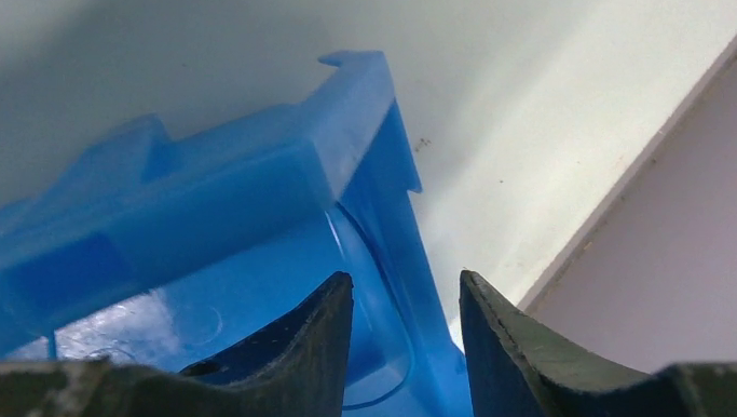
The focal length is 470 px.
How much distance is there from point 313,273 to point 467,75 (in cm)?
10.3

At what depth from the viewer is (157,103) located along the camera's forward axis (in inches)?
6.11

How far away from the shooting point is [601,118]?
0.740ft

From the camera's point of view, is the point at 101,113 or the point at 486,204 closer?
the point at 101,113

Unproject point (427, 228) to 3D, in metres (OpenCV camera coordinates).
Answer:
(0.027, 0.009, 0.206)

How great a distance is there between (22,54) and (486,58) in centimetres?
15.7

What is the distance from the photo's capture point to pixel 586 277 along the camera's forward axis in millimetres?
286

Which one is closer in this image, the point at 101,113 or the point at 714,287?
the point at 101,113

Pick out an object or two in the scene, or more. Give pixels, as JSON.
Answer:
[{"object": "blue bin", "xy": [216, 191]}, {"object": "blue cable", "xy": [386, 395]}]

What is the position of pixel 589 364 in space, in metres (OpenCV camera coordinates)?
(0.036, 0.025, 0.071)

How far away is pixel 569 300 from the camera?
0.937 ft

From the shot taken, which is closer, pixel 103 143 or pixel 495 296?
pixel 495 296

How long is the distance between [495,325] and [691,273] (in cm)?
21.8

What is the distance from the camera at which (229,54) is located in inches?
6.24

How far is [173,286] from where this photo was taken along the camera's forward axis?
0.17 metres

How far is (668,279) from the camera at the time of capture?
252mm

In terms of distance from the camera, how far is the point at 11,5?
0.449 ft

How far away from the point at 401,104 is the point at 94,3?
104 millimetres
